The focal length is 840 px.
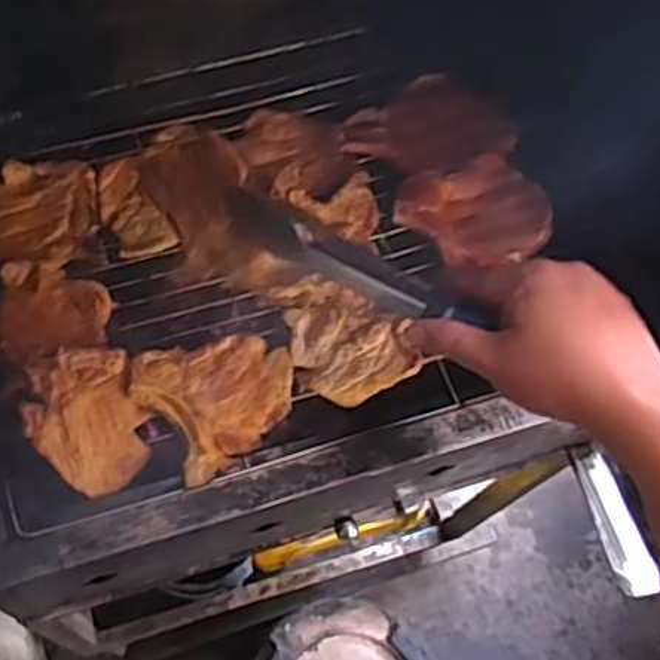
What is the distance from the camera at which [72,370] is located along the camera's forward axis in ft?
2.055

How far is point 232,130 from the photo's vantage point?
0.778m

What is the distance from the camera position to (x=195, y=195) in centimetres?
60.8

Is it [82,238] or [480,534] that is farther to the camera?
[480,534]

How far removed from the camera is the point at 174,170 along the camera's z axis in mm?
605

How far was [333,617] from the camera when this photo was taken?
3.875 feet

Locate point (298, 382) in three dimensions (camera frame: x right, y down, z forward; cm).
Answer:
(-2.8, 4.4, 68.1)

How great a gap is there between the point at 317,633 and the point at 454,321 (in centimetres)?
78.5

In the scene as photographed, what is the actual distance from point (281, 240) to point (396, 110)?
0.989 ft

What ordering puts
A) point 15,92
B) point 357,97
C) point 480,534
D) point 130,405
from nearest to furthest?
1. point 130,405
2. point 15,92
3. point 357,97
4. point 480,534

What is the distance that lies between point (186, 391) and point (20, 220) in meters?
0.208

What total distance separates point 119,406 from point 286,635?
2.115 ft

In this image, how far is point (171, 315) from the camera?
0.786 metres

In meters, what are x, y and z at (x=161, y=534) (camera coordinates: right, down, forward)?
(-0.124, 0.150, 0.596)

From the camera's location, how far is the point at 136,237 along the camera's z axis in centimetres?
70.8

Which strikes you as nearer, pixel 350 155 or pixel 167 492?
pixel 167 492

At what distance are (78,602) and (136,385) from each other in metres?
0.242

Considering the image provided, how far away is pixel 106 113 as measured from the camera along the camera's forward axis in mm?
748

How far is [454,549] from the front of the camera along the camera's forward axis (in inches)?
57.60

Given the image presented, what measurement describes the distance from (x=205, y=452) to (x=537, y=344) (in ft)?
0.905

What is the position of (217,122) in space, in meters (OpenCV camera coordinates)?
(-0.104, -0.186, 0.772)

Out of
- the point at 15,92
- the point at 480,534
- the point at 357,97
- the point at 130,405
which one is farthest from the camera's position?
the point at 480,534
